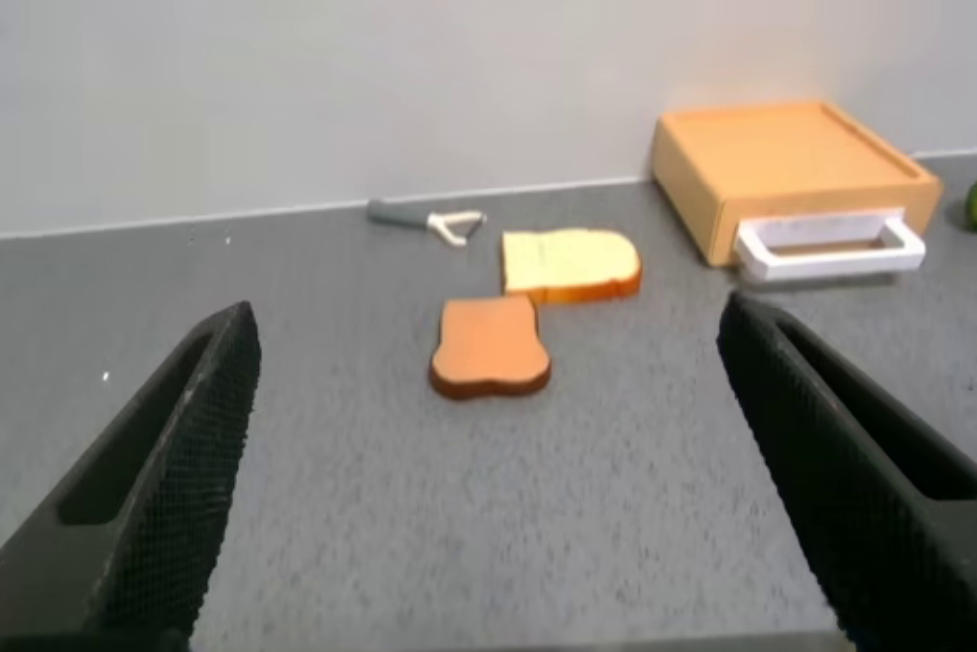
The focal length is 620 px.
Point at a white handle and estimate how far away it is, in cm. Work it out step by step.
Pixel: (818, 229)
Endpoints: (739, 251), (920, 239)
Span in pixels = sqrt((920 - 739)^2 + (251 - 239)^2) = 181 px
Actual span: about 15.4 cm
Depth = focal length * actual span / span in pixels = 620 * 15.4 / 181 = 52.8 cm
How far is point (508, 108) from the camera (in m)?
0.72
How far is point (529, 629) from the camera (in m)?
0.36
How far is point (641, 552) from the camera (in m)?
0.39
